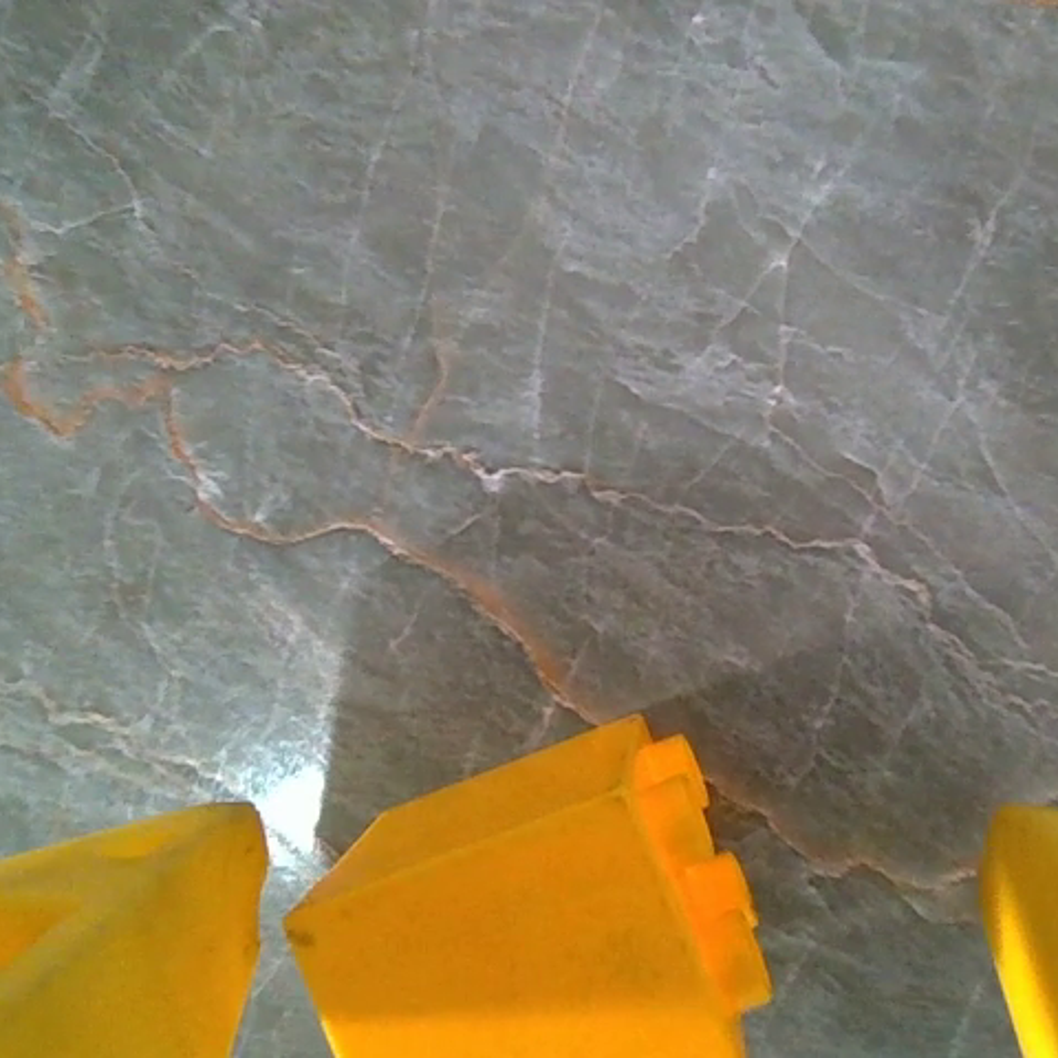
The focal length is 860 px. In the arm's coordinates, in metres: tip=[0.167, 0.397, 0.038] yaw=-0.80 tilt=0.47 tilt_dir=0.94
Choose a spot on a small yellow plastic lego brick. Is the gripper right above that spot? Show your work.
Small yellow plastic lego brick: pixel (541, 909)
Spot straight below the gripper: (625, 845)
Error right in the image: about -0.008 m
Error up in the image: about -0.002 m
Image right, in the arm's axes = (cos(yaw), sin(yaw)) = (cos(-0.80), sin(-0.80)) = (0.697, -0.717)
Image up, in the arm's axes = (-sin(yaw), cos(yaw)) = (0.717, 0.697)
Move = error right * image right + error up * image up = -0.008 * (0.697, -0.717) + (-0.002) * (0.717, 0.697) = (-0.007, 0.004) m
Goal = tip + move = (0.167, 0.397) + (-0.007, 0.004) = (0.160, 0.401) m
Length of the move = sqrt((-0.007)^2 + 0.004^2) = 0.008 m
Lined up (within 0.02 m)? 0.008 < 0.02, so yes
